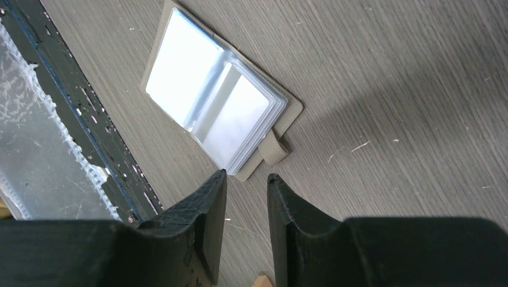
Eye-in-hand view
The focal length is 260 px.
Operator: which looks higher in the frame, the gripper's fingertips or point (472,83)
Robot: Point (472,83).
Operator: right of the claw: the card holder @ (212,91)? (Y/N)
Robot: N.
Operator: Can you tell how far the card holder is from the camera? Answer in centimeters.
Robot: ~23.9 cm.
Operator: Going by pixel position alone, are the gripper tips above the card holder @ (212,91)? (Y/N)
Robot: N.
